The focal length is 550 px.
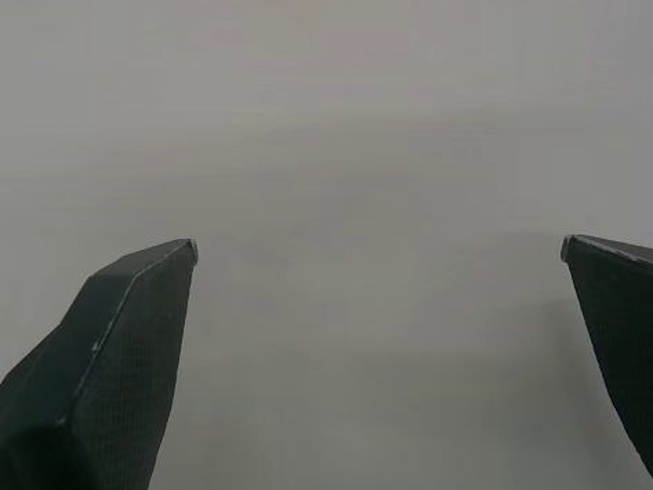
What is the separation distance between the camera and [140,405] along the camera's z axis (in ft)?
0.235

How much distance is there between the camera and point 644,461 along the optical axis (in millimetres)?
77

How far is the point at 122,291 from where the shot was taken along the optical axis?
2.75 inches

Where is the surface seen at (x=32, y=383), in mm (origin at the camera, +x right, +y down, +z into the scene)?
(-32, 15, 59)

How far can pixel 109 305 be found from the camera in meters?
0.067

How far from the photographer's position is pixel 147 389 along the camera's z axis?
75 millimetres

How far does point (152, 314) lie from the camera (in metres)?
0.077

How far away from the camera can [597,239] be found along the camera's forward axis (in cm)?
9.4

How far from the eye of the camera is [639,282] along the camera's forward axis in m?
0.077

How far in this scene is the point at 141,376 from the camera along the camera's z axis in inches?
2.84
